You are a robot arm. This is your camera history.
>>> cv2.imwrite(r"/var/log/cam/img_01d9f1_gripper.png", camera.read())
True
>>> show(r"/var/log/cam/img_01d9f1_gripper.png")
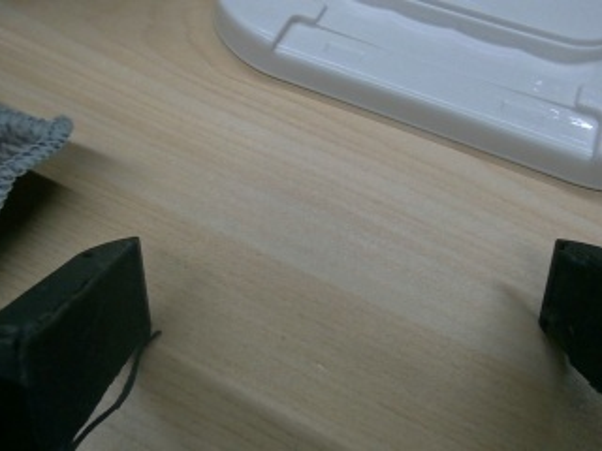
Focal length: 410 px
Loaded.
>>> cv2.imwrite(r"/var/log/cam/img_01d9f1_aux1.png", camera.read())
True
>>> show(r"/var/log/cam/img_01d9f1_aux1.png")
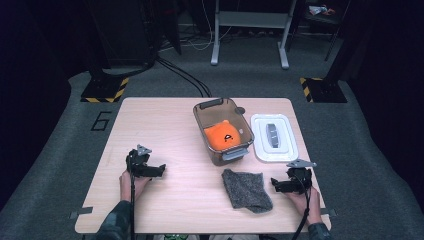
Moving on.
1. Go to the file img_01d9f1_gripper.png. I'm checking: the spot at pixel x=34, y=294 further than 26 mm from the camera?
yes
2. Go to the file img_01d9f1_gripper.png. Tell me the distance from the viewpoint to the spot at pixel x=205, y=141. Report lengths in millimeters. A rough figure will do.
roughly 121 mm
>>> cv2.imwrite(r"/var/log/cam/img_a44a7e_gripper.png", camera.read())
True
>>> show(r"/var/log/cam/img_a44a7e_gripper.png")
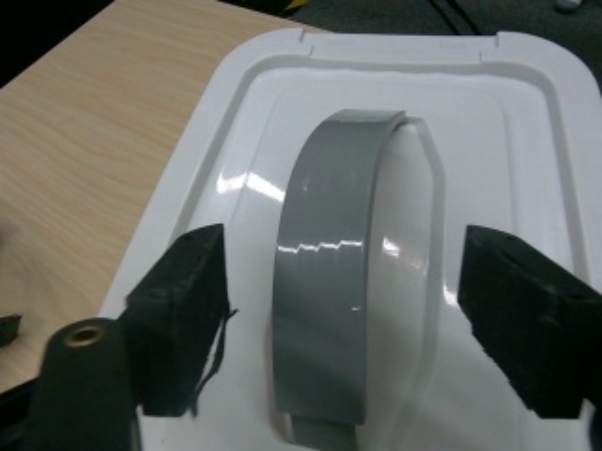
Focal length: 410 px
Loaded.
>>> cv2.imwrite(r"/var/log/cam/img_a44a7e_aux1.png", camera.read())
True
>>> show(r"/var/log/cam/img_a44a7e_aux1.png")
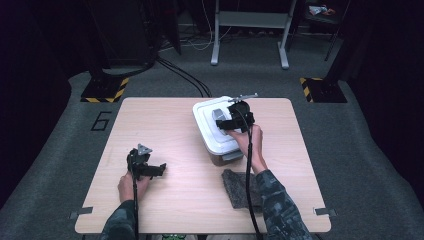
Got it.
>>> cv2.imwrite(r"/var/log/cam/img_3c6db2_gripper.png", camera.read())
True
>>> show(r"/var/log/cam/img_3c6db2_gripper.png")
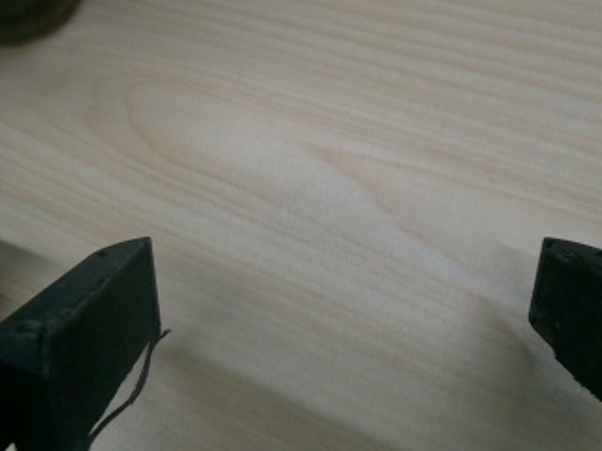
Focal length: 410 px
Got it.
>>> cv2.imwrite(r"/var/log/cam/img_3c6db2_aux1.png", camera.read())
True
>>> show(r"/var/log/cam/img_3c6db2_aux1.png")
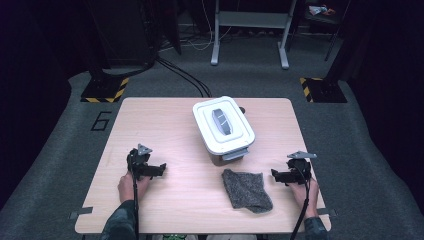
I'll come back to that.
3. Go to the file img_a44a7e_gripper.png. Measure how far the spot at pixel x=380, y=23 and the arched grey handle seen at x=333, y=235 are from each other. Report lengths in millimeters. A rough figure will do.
roughly 1531 mm
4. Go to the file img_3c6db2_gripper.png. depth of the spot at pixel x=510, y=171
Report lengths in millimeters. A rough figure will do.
roughly 120 mm
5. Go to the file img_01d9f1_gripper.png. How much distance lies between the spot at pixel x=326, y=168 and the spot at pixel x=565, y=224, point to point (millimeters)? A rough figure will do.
roughly 65 mm
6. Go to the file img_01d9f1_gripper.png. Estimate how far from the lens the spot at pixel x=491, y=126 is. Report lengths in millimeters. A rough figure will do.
roughly 110 mm
